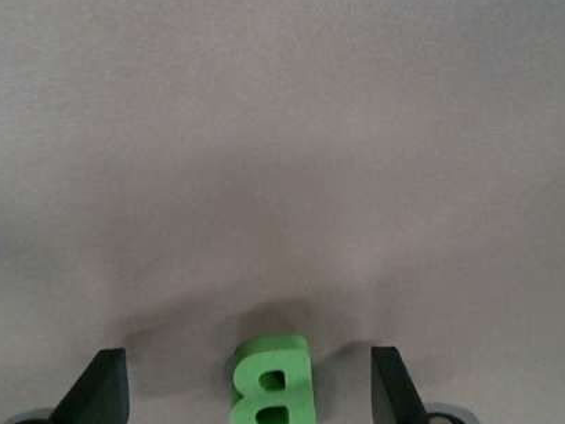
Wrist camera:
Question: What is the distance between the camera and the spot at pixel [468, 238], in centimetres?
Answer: 15

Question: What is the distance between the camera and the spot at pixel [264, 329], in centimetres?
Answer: 16

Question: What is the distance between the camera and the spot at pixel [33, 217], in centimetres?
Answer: 15

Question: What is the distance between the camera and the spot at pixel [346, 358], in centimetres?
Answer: 16

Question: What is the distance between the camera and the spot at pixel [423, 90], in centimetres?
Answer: 14

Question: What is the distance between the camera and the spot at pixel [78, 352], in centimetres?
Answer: 16

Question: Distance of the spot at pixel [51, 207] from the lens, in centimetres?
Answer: 15

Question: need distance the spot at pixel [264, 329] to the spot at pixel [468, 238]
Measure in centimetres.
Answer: 6

